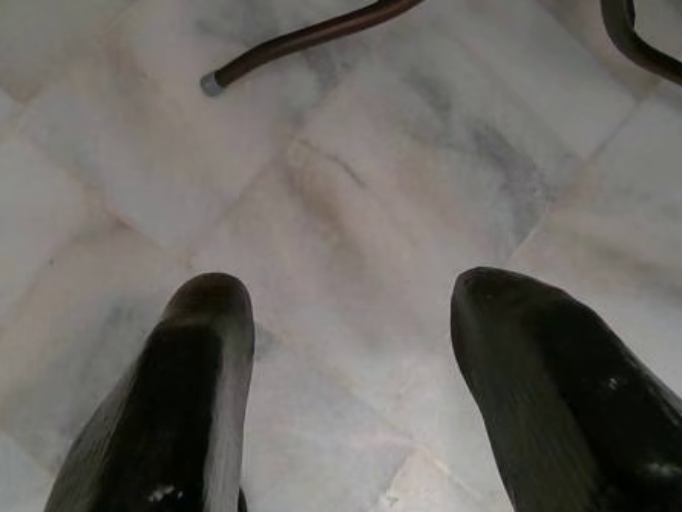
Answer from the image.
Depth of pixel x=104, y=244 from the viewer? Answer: 0.695 m
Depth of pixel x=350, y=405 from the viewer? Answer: 0.668 m
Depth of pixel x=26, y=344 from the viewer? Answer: 0.656 m
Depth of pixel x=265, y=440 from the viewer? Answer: 0.650 m
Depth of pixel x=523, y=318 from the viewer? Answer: 0.080 m
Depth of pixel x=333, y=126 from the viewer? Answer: 0.766 m
